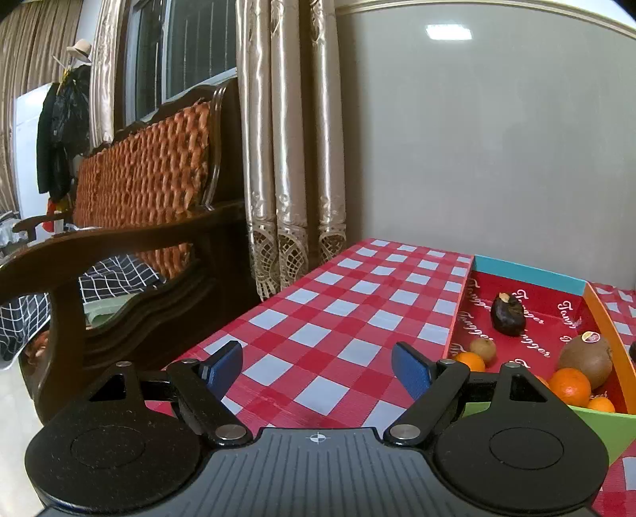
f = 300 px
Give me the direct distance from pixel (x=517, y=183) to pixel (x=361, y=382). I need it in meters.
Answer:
About 0.478 meters, straight-line.
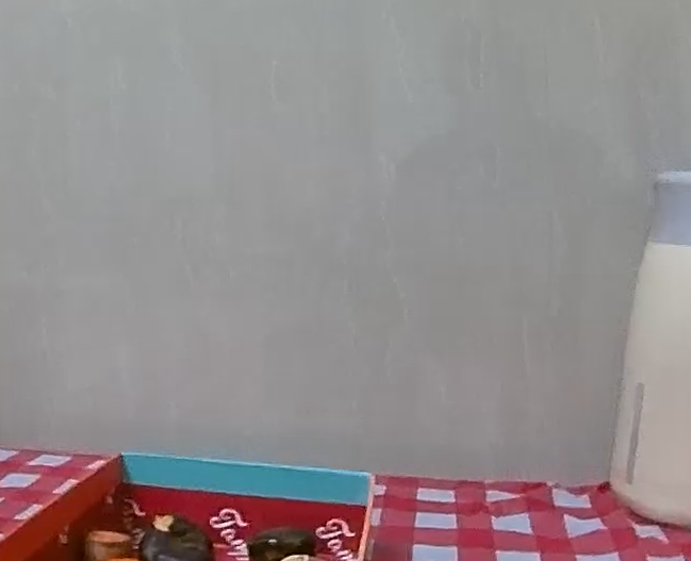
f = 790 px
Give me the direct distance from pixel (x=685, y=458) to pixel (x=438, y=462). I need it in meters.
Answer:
About 0.236 meters, straight-line.
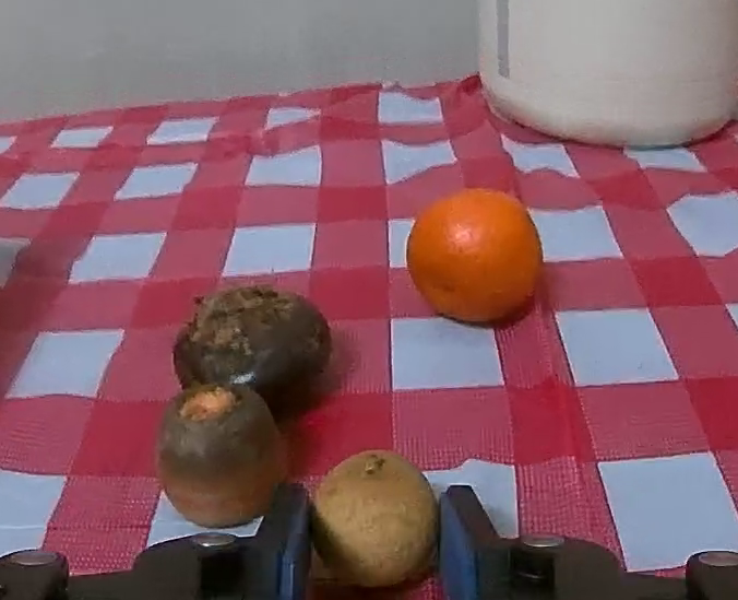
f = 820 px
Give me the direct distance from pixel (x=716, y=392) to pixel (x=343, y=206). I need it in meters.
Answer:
About 0.157 meters, straight-line.
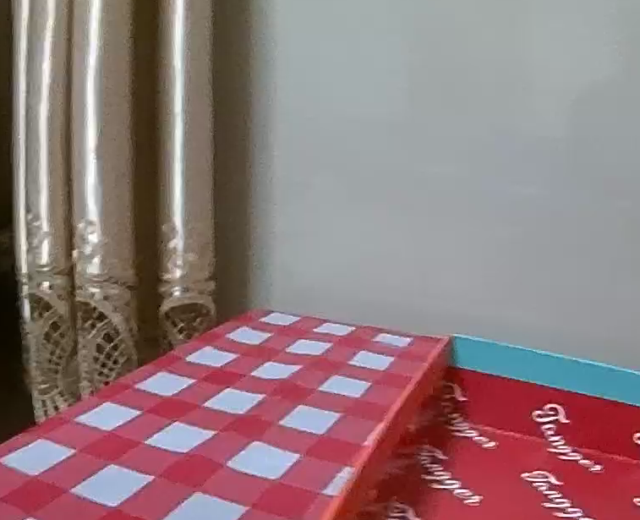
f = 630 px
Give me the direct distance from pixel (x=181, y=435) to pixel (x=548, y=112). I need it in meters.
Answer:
About 0.440 meters, straight-line.
